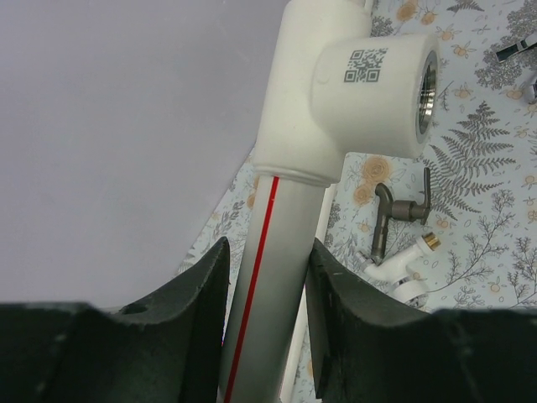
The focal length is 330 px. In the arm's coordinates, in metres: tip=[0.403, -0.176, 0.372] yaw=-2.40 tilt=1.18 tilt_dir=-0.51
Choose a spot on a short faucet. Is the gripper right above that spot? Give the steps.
Short faucet: pixel (404, 210)
Spot straight below the gripper: (437, 262)
Offset right in the image ≈ -0.030 m
Offset up in the image ≈ 0.069 m
Image right, in the arm's axes = (cos(yaw), sin(yaw)) = (cos(-2.40), sin(-2.40)) = (-0.737, -0.675)
Image up, in the arm's axes = (-sin(yaw), cos(yaw)) = (0.675, -0.737)
Move = offset right × image right + offset up × image up = -0.030 × (-0.737, -0.675) + 0.069 × (0.675, -0.737) = (0.069, -0.031) m
Target = tip + move = (0.403, -0.176) + (0.069, -0.031) = (0.472, -0.207) m
Length of the move = √(0.069² + (-0.031)²) = 0.076 m
Lined up (within 0.02 m)? 0.076 ≥ 0.02, so no
